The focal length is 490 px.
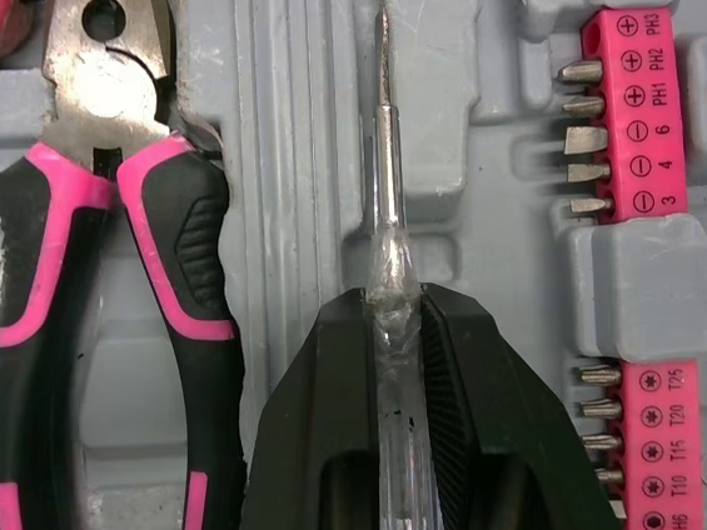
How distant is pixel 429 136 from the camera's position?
0.11m

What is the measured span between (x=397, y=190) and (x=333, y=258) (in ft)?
0.07

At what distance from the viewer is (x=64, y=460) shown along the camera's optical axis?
113 millimetres

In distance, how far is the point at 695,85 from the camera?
0.347 feet

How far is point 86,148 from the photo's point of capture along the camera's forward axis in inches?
4.16

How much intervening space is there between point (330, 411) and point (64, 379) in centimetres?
8.0

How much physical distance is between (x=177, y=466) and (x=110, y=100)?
8.6cm

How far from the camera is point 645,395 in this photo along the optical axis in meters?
0.11

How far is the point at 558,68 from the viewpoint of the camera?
0.11 m

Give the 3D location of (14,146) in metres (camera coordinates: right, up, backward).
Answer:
(-0.081, 0.028, -0.114)

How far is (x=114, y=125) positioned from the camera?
106 millimetres

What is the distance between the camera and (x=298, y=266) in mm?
107

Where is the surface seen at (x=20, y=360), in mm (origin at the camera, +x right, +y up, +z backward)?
(-71, -20, -102)

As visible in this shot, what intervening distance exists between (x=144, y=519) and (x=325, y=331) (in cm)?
7.6

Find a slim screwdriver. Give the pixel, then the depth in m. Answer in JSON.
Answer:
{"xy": [384, 184], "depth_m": 0.105}
